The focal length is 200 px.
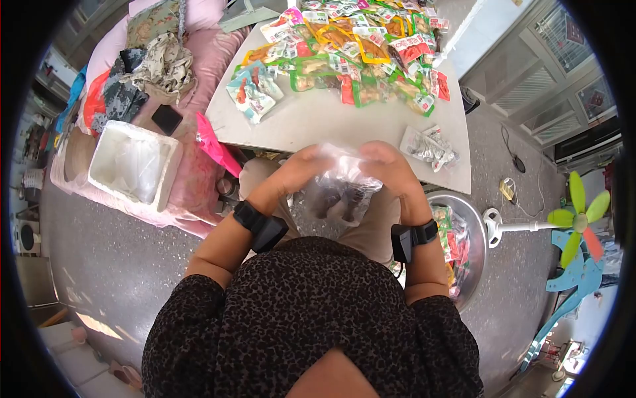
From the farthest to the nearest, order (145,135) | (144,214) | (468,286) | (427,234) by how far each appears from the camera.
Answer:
(468,286), (144,214), (145,135), (427,234)

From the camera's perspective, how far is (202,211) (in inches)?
23.28

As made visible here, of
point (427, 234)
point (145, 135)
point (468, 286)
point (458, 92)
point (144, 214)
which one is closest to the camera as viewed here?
point (427, 234)

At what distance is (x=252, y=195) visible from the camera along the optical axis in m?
0.324

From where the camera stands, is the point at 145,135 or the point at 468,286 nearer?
the point at 145,135

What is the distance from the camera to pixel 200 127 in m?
0.458

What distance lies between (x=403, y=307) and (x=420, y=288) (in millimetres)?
122

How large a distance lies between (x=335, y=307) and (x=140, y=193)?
572 millimetres

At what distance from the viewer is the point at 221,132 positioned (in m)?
0.463

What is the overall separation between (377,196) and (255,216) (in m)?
0.314

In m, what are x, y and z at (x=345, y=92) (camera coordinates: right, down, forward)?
(0.069, -0.279, 0.476)

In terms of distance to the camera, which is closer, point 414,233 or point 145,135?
point 414,233

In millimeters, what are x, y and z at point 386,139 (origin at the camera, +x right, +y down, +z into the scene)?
(169, -153, 479)

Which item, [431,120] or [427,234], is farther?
[431,120]

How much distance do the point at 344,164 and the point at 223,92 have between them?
16.52 inches

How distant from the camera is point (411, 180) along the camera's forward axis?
11.60 inches

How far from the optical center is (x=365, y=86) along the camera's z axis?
0.472 meters

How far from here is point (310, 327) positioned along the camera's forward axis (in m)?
0.172

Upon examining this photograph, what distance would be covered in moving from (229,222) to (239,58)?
0.530 meters

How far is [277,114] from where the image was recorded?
18.49 inches

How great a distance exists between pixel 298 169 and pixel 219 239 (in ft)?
0.565

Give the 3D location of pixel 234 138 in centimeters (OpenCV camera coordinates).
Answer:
(-21.3, -15.3, 45.9)

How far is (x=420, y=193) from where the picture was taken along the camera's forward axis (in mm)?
300
